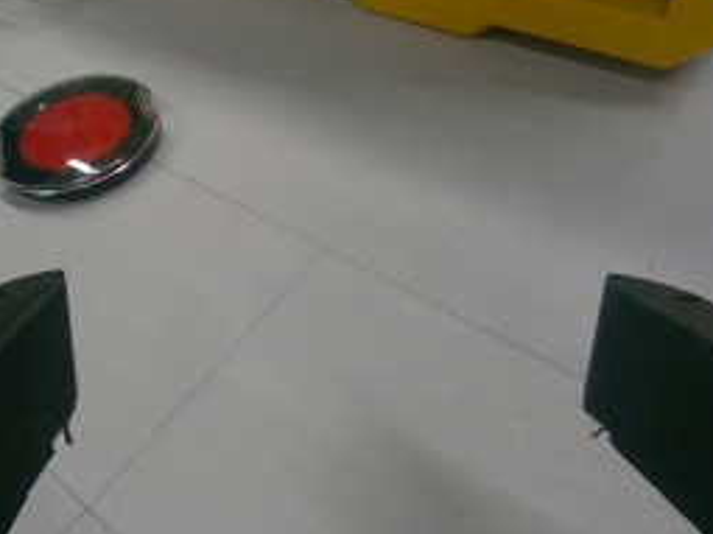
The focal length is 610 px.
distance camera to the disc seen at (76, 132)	20.3 cm
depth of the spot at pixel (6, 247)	18.2 cm
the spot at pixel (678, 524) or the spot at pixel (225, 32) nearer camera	The spot at pixel (678, 524)
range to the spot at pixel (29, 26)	26.5 cm
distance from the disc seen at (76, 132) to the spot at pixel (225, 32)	8.5 cm
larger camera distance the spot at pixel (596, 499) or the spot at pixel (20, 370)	The spot at pixel (596, 499)
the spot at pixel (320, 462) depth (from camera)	14.1 cm
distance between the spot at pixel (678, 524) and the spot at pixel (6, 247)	19.4 cm
